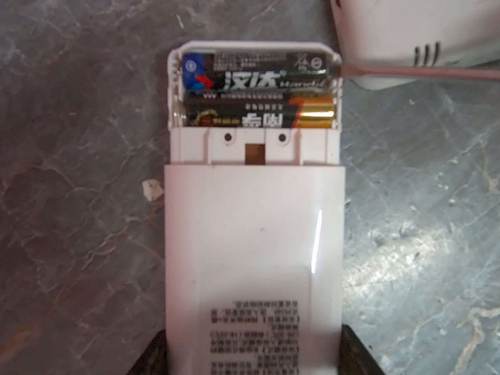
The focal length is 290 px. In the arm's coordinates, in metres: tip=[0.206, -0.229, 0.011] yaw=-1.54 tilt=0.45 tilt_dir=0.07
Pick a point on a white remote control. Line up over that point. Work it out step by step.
White remote control: pixel (254, 237)
Spot straight below the gripper: (249, 346)
Error right in the image ≈ 0.001 m
Error up in the image ≈ 0.037 m
Image right, in the arm's axes = (cos(yaw), sin(yaw)) = (cos(-1.54), sin(-1.54)) = (0.031, -1.000)
Image up, in the arm's axes = (-sin(yaw), cos(yaw)) = (1.000, 0.031)
Move = error right · image right + error up · image up = 0.001 · (0.031, -1.000) + 0.037 · (1.000, 0.031) = (0.037, 0.000) m
Target = tip + move = (0.206, -0.229) + (0.037, 0.000) = (0.243, -0.229) m
Distance to move = √(0.037² + 0.000²) = 0.037 m
Lined up to begin with (within 0.02 m)? 0.037 ≥ 0.02, so no
